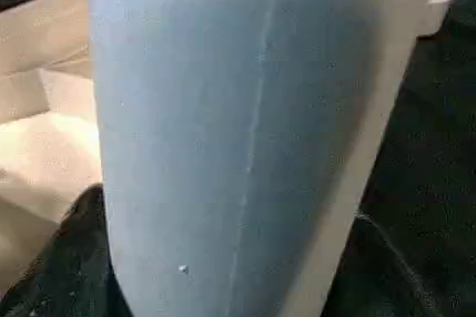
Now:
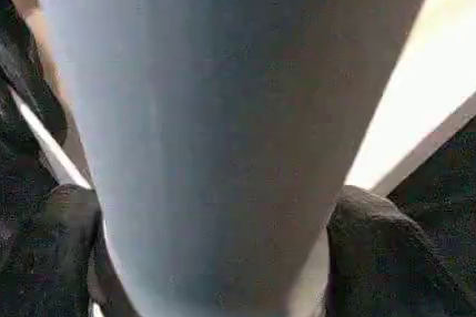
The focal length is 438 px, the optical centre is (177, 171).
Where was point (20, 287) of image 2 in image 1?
on the gripper
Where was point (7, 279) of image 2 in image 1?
on the gripper
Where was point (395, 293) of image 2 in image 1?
on the gripper
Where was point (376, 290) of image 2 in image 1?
on the gripper
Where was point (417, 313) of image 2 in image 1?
on the gripper
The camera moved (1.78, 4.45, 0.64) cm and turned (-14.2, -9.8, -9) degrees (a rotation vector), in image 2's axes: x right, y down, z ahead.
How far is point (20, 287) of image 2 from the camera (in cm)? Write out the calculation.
Match in image 1: it moves with the camera, so can't triangulate
Depth ≈ 6.8 cm
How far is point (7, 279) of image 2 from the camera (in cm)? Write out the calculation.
Match in image 1: it moves with the camera, so can't triangulate
Depth ≈ 7.0 cm
